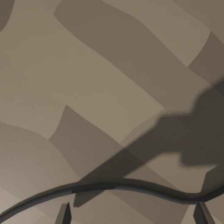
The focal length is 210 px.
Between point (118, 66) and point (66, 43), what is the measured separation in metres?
0.04

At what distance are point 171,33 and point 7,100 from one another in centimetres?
11.3

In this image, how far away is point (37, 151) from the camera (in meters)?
0.14

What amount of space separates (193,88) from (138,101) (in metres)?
0.04

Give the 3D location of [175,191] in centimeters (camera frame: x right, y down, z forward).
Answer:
(4.5, 5.6, 14.3)

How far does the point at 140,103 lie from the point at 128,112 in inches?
0.42

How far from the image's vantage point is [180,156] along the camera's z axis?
140 mm

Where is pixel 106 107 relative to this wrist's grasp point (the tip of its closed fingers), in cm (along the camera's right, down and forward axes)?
(-1.8, -6.7, 0.1)

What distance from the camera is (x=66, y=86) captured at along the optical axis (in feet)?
0.44

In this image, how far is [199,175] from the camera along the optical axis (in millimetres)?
142

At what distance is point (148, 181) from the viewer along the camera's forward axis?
0.14 metres

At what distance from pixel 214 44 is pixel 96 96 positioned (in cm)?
8.5

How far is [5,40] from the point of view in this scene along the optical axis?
130mm

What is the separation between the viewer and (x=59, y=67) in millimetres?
132

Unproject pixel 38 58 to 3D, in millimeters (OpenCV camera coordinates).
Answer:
(-46, -34, 132)

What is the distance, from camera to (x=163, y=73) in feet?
0.44

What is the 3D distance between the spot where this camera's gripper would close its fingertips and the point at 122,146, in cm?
4.1

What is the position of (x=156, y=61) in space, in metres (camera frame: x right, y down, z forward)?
(0.029, -0.033, 0.133)

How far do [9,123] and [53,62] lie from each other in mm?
49

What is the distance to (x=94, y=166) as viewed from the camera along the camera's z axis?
14.0 centimetres
